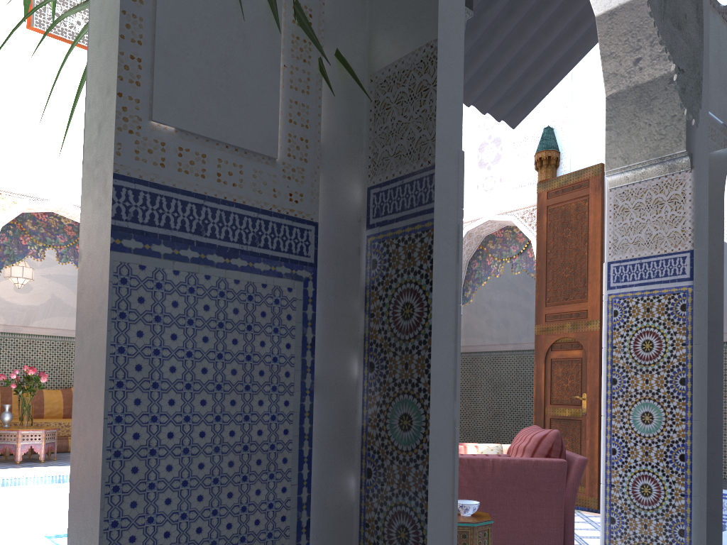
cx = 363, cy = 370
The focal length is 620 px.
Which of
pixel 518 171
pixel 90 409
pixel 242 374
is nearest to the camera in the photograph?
pixel 90 409

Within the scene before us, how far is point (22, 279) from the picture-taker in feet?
20.7

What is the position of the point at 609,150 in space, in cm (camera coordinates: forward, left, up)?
(208, -82, 74)

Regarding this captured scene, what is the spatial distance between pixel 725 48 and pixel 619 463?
81.4 inches

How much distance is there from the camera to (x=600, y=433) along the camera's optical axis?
442 cm

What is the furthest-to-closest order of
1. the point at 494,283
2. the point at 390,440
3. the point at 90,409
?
the point at 494,283, the point at 390,440, the point at 90,409

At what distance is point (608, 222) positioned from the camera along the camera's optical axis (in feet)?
6.92

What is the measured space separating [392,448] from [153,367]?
509 mm

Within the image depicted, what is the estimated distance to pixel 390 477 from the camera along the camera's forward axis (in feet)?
4.28

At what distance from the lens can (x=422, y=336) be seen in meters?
1.25

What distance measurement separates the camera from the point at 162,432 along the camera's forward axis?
109cm

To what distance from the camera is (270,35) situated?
1228 mm

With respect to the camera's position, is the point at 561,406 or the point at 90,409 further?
the point at 561,406

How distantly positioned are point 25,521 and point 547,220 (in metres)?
4.21

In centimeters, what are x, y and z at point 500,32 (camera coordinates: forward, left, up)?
(247, -54, 134)

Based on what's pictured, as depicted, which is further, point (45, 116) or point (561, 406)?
point (45, 116)

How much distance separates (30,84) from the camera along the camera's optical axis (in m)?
5.15

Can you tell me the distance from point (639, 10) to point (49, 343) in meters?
7.11

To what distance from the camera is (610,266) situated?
6.87ft

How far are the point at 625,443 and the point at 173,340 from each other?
1.54 meters

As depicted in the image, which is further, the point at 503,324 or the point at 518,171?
the point at 503,324

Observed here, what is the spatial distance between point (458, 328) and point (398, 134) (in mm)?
470

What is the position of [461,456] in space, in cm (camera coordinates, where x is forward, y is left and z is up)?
(299, -47, -41)
